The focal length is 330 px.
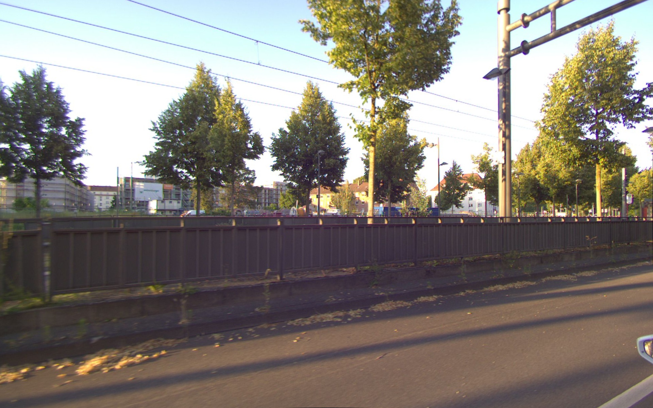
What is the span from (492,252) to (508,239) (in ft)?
2.25

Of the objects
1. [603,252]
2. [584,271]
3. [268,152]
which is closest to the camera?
[584,271]

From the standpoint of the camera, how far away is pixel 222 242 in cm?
486

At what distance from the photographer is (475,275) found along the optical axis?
6972mm

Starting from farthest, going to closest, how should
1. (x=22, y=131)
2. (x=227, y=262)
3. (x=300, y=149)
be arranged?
(x=300, y=149)
(x=22, y=131)
(x=227, y=262)

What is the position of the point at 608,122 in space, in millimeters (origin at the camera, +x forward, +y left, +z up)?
(11455, -9564, 2754)

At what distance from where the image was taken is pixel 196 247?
15.3 feet

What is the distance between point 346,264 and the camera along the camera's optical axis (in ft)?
19.3

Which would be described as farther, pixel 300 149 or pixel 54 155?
pixel 300 149

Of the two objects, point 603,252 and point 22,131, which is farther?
point 22,131

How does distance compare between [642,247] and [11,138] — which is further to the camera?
[11,138]

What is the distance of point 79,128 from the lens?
22.7 m

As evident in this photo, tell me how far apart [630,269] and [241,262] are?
1009 centimetres

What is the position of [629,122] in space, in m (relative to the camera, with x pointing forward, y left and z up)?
(10.62, -9.53, 2.57)

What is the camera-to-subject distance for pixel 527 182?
49.4 m

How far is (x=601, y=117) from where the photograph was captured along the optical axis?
35.3 feet

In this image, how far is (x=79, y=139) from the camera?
901 inches

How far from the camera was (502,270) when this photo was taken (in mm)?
7672

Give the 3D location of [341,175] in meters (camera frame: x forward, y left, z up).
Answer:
(30.40, -1.13, 2.73)

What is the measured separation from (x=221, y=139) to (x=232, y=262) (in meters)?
12.7

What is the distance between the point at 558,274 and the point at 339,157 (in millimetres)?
24148

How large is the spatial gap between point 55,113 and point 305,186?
1823 centimetres

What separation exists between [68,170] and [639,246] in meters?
31.6
